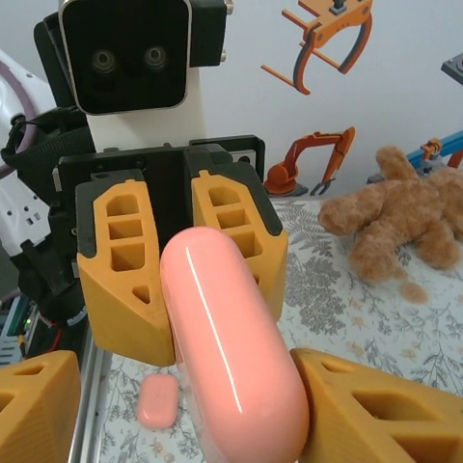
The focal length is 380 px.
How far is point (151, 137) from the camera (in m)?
0.170
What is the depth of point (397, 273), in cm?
57.7
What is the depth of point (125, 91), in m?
0.138
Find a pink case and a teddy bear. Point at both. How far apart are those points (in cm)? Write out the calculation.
Pink case: at (156, 409), depth ≈ 42.4 cm
Teddy bear: at (433, 211), depth ≈ 58.7 cm
Offset across the image ≈ 47.9 cm
Depth offset = 58.7 − 42.4 = 16.3 cm
Distance = √(offset across the image² + depth offset²) = √(47.9² + 16.3²) = 50.6 cm
